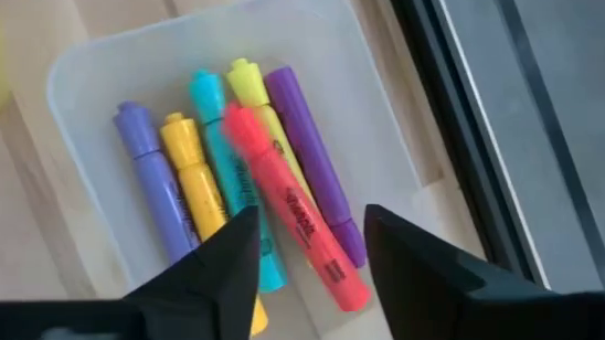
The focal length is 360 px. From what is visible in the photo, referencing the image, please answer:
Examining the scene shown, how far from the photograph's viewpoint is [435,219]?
245 millimetres

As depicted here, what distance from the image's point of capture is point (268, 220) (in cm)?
21.0

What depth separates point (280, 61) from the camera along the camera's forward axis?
0.697 feet

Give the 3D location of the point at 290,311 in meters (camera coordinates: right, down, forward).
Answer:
(-0.007, 0.084, 0.215)

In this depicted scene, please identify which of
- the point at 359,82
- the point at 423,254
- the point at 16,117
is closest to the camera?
the point at 423,254

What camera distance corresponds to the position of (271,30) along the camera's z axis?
205 millimetres

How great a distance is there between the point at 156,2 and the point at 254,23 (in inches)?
2.61

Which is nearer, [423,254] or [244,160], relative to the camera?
[423,254]

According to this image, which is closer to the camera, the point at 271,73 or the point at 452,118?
the point at 271,73

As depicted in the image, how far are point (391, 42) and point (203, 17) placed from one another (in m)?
0.14

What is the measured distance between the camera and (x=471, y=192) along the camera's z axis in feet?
0.82

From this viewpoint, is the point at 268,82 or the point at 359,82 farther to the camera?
the point at 359,82

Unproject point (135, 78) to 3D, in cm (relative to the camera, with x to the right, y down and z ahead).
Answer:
(-9.2, -5.0, 19.2)

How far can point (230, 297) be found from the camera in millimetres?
66

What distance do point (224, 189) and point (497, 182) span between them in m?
0.18

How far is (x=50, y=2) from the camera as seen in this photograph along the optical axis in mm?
182

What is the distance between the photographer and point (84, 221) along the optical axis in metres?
0.18

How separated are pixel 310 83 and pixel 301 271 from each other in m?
0.11

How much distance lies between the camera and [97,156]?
18.6 centimetres

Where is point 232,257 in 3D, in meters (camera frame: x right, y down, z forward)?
(-0.014, 0.017, 0.071)

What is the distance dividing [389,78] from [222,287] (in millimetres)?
207

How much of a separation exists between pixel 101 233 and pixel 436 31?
23.7cm

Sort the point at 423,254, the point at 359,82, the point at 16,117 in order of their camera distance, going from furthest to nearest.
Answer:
the point at 359,82 > the point at 16,117 > the point at 423,254
